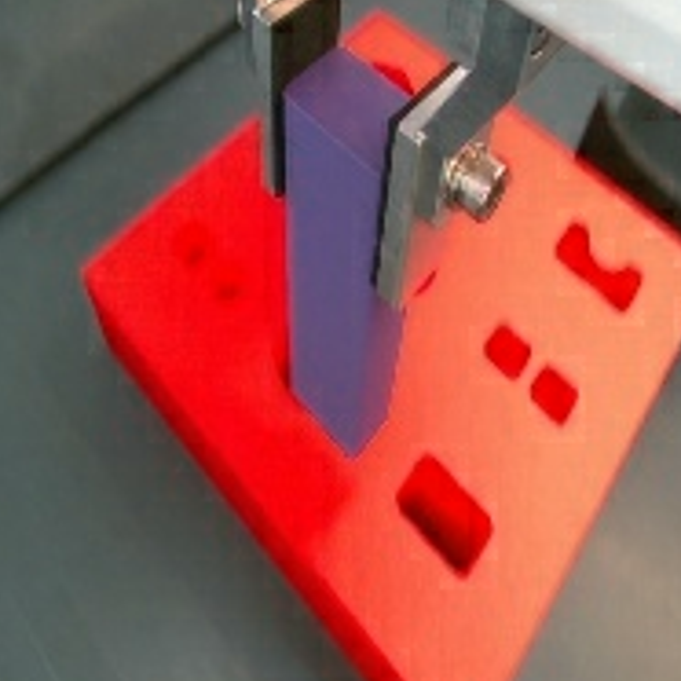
real distance the spot at (356, 393) to the spot at (378, 668): 0.099 m
viewer distance to the spot at (356, 393): 0.172 m
camera-nearest of the spot at (115, 162) and the spot at (441, 184): The spot at (441, 184)
the spot at (115, 162) to the spot at (426, 397) straight line: 0.240 m
estimated 3D distance, the spot at (470, 649) to the spot at (203, 371): 0.138 m
camera distance difference the spot at (426, 397) vs the spot at (470, 649): 0.042 m
the spot at (203, 371) depth estimate: 0.253 m
